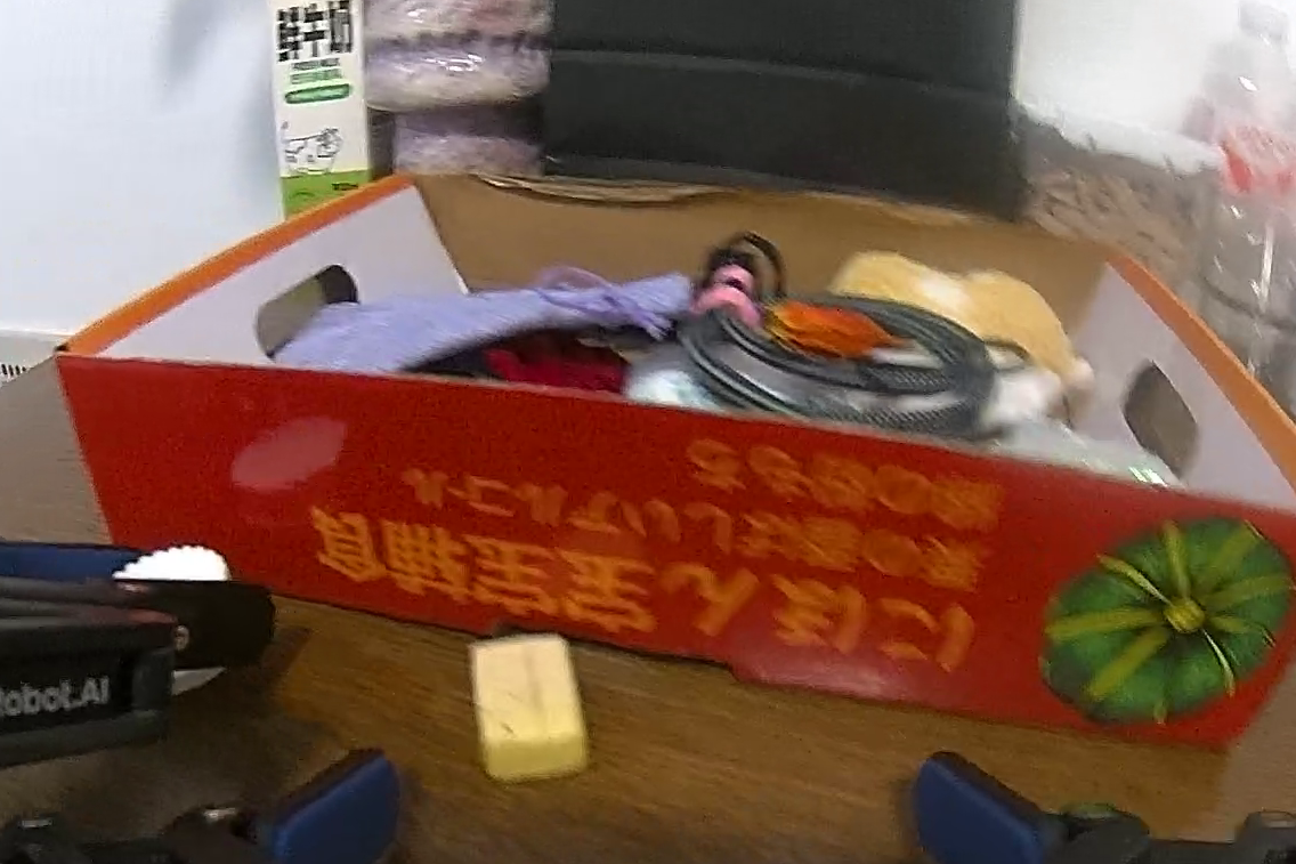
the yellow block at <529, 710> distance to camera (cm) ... 17.7
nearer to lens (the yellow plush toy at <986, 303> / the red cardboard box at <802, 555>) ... red cardboard box
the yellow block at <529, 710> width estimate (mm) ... 22
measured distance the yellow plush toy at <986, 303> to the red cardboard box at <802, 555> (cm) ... 17.3
